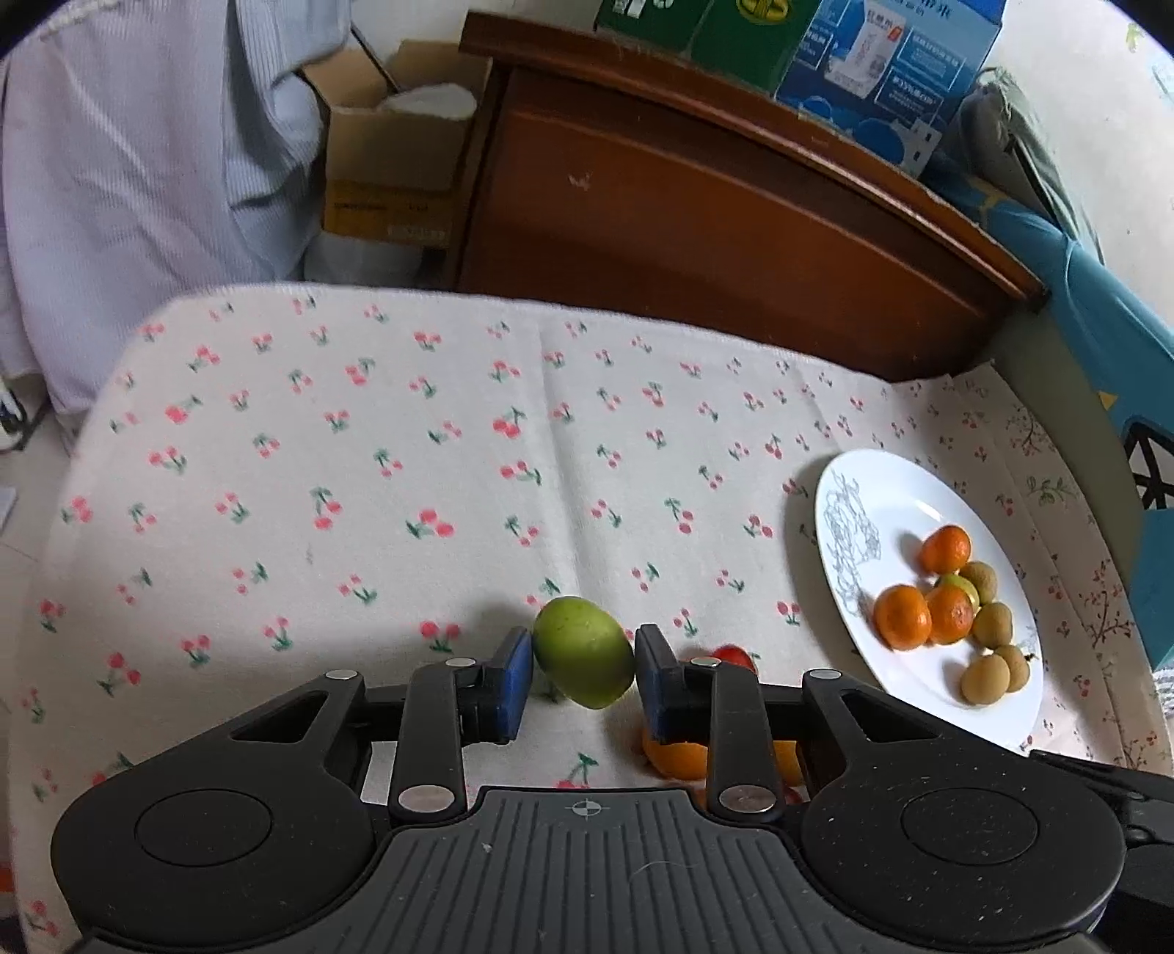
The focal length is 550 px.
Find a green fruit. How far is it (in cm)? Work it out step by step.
Location: (580, 647)
Opposite edges: (545, 605), (621, 695)
Size in pixels = √((621 − 545)² + (695 − 605)²) = 118 px
Actual size ≈ 3.3 cm
Distance from the camera = focal length × actual size ÷ size in pixels = 550 × 3.3 ÷ 118 = 15.4 cm
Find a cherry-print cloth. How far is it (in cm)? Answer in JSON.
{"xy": [307, 481], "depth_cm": 19.6}
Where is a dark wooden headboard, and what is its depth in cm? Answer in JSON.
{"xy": [629, 180], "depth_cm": 30.5}
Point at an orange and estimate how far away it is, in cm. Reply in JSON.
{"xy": [902, 621], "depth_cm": 22.0}
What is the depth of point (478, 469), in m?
0.227
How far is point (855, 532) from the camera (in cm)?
27.4
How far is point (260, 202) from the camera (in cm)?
37.4
